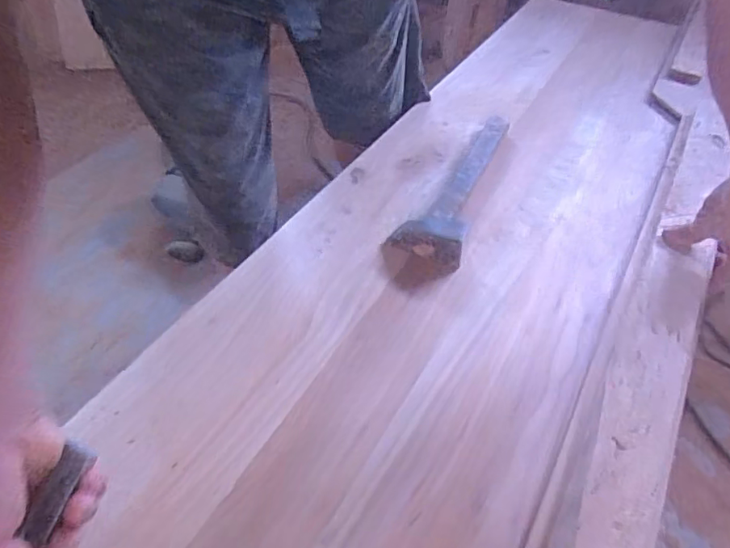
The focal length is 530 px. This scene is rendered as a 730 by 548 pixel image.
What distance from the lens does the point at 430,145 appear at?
2.587ft

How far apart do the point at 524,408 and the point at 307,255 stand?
0.949ft

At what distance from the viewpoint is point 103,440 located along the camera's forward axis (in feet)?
1.51

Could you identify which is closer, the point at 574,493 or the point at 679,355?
the point at 574,493

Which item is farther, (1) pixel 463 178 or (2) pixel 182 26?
(1) pixel 463 178

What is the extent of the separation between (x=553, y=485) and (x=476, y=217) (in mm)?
343

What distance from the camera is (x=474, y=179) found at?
0.70m

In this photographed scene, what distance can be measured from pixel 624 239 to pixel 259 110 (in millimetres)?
469

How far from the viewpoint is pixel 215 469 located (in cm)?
44.6

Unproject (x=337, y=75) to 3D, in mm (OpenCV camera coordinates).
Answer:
(-38, -281, 754)

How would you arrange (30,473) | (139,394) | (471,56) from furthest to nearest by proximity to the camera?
1. (471,56)
2. (139,394)
3. (30,473)

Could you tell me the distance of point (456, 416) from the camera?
0.48 m

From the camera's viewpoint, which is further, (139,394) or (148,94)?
(148,94)

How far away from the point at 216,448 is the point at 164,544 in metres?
0.08

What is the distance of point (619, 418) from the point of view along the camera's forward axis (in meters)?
0.47

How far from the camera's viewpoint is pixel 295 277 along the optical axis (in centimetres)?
59.6

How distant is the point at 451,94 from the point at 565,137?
0.672ft

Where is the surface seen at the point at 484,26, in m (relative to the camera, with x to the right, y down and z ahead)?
(0.396, -0.824, 1.769)

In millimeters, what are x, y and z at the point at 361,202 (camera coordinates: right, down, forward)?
(-5, -92, 687)

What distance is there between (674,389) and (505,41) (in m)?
0.82

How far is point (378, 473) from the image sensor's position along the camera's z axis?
0.45 m

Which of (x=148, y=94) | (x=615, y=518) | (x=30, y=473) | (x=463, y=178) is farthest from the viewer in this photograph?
(x=463, y=178)

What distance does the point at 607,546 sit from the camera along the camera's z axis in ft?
1.30
